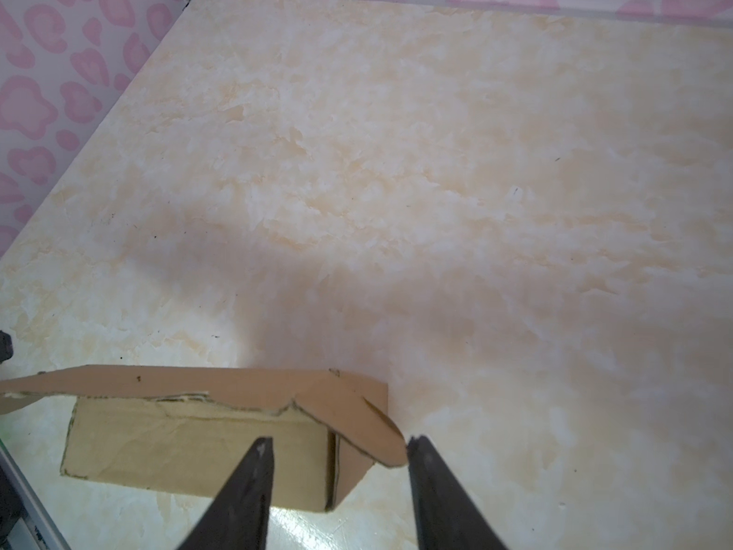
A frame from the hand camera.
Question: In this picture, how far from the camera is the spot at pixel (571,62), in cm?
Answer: About 34.8 cm.

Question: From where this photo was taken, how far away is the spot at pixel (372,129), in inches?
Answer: It's about 14.7 in away.

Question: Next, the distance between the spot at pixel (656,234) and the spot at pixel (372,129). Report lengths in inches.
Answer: They're about 11.0 in apart.

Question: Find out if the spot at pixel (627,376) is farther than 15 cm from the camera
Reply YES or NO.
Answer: YES

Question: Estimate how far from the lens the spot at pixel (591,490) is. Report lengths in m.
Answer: Somewhere near 0.232 m.

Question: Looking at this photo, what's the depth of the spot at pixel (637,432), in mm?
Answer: 239 mm or so.

